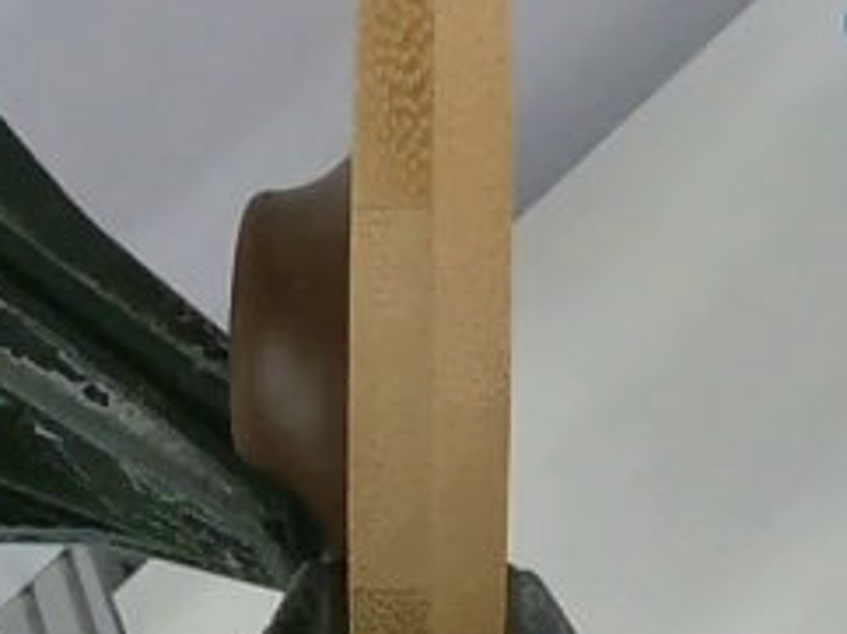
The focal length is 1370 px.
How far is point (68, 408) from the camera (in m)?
0.143
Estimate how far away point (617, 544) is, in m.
0.548
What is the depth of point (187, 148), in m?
0.639
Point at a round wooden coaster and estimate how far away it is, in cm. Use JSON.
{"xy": [432, 169], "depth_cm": 10.7}
